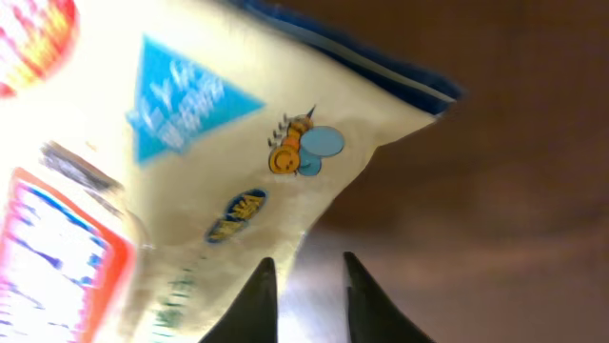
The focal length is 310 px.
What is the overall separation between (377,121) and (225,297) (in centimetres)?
8.9

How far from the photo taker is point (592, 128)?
120 mm

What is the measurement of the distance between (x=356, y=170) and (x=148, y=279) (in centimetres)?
8.9

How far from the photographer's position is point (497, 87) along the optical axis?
11.7 centimetres

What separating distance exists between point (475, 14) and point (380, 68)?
0.134 ft

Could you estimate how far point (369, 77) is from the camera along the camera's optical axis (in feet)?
0.369

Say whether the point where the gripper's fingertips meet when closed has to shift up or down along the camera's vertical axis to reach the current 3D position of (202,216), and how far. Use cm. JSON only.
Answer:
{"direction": "up", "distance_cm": 1.8}

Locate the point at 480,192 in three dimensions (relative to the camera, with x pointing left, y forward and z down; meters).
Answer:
(-0.070, 0.120, 0.009)

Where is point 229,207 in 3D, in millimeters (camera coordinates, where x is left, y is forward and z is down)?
(27, 115, 14)

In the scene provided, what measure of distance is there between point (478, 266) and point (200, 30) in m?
0.138

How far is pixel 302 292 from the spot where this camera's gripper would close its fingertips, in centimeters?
2.9

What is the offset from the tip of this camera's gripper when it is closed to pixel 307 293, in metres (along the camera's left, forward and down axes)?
(-0.003, 0.026, 0.014)

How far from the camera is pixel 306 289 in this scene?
121 millimetres

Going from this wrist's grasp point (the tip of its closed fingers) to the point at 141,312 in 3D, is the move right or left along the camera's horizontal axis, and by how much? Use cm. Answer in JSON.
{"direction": "left", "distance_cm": 6.1}

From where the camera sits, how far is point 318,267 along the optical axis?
0.120m

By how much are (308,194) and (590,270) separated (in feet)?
0.396

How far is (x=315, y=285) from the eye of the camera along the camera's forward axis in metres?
0.121

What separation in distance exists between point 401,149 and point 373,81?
0.089 feet

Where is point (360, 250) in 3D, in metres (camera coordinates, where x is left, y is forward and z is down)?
(-0.023, 0.120, 0.031)

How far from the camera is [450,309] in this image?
12.5 cm

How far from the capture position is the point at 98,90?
10.6cm

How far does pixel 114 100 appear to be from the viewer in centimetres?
10.7
